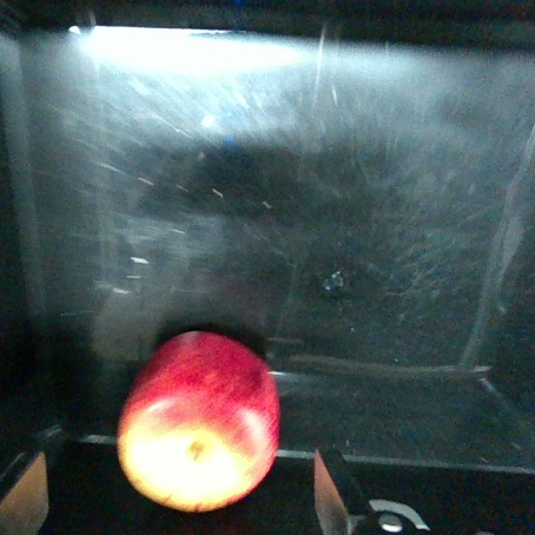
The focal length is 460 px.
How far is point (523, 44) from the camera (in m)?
0.176
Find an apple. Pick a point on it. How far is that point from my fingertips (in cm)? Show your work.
Where the fingertips would meet: at (183, 460), depth ≈ 16.4 cm
Apple: at (199, 421), depth ≈ 20.0 cm
Ahead = object depth - fingertip depth = 20.0 - 16.4 = 3.6 cm
Right of the fingertips ≈ 0.5 cm
Down from the fingertips ≈ -0.4 cm
Total distance = √(ahead² + right² + down²) = √(3.6² + 0.5² + (-0.4)²) = 3.7 cm
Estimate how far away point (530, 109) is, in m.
0.185
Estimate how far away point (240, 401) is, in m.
0.207
